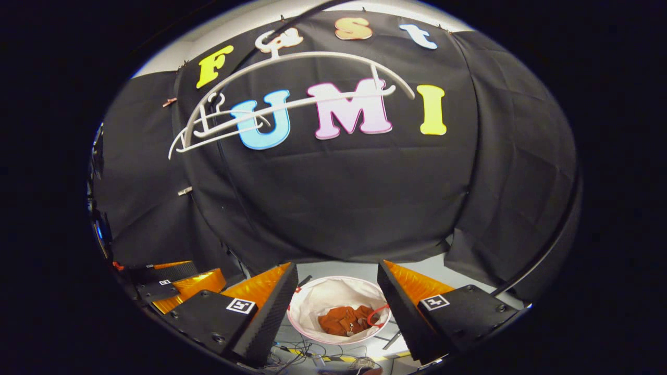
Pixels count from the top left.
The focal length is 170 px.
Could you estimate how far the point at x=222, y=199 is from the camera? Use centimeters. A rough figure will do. 86 centimeters
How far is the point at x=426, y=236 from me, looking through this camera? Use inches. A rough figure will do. 42 inches
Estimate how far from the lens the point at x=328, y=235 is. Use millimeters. 1063 millimeters
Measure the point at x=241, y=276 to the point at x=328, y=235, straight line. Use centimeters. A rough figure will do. 96 centimeters
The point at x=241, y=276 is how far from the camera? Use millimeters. 1138 millimeters
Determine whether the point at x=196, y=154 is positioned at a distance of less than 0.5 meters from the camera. nope
